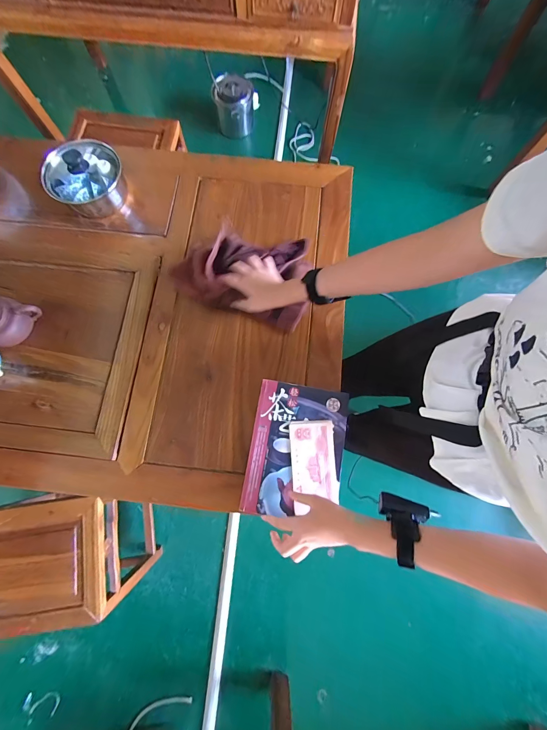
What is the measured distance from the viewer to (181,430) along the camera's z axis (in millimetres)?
549

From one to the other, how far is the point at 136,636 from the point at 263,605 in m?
0.53

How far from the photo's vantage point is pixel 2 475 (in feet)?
1.72

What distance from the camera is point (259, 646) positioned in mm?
1137

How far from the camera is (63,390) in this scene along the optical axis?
561 millimetres

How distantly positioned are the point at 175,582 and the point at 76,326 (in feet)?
3.78

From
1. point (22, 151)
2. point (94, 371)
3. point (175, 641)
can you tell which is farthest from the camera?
point (175, 641)

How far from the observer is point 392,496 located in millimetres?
457

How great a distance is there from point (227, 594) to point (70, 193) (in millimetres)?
1428

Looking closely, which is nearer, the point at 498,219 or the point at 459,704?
the point at 498,219

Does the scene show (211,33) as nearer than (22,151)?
No

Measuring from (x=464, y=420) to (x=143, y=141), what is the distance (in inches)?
57.72

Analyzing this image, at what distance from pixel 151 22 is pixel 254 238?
1046 millimetres

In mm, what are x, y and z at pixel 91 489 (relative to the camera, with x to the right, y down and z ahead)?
(-330, 225, 521)

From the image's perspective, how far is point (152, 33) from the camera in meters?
1.05

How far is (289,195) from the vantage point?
2.254 feet

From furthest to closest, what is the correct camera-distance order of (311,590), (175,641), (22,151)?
(311,590) > (175,641) > (22,151)

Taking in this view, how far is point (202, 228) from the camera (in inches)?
27.04

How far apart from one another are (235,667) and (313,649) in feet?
1.17

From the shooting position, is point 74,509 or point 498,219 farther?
point 74,509

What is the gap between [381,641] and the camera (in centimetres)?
132.6

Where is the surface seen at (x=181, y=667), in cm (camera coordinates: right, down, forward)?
(-36.8, 121.2, 115.3)

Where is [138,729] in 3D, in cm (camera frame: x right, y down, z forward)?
(-48.6, 131.2, 103.7)
